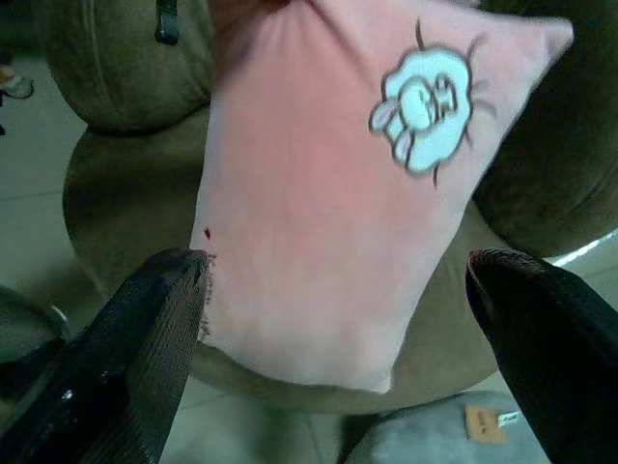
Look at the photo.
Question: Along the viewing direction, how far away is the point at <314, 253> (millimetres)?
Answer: Somewhere near 315 millimetres.

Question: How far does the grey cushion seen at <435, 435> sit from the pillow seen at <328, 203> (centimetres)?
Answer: Looks like 33.3 centimetres.

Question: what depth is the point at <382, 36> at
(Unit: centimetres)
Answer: It's about 25.1 centimetres away.

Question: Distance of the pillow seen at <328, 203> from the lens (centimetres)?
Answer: I'd estimate 29.8 centimetres.

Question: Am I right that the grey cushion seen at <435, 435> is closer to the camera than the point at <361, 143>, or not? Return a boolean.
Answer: False

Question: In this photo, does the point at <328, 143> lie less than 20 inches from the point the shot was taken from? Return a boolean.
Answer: True

